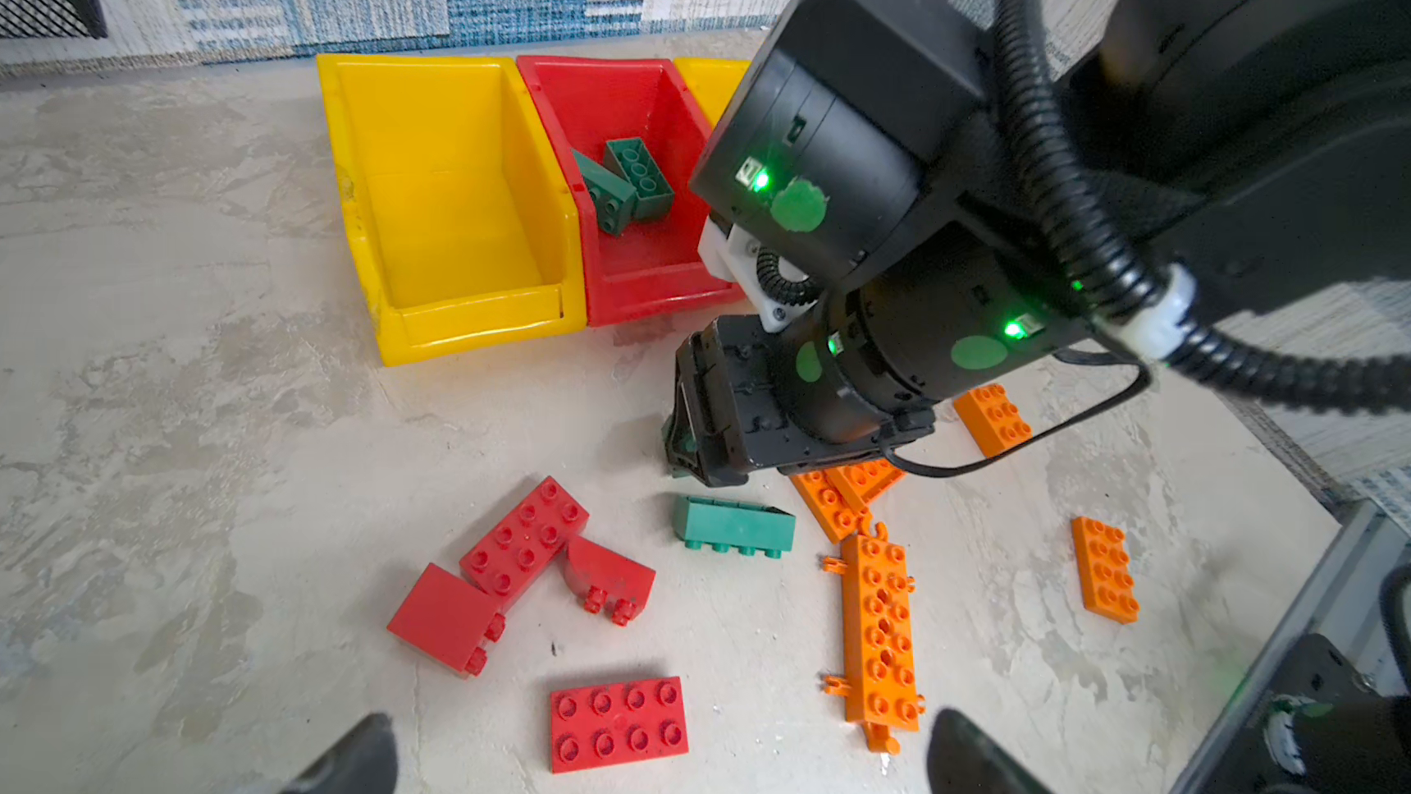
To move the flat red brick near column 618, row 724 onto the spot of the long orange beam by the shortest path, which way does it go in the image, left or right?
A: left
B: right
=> B
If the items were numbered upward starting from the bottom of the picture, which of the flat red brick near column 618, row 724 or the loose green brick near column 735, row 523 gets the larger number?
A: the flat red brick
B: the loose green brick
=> B
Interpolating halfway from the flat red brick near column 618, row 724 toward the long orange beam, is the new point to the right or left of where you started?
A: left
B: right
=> B
